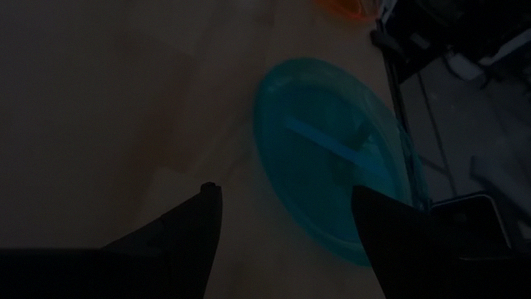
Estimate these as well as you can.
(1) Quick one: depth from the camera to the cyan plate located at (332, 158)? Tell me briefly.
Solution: Somewhere near 18.8 cm.
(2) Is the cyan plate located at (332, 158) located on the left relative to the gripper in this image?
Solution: No.
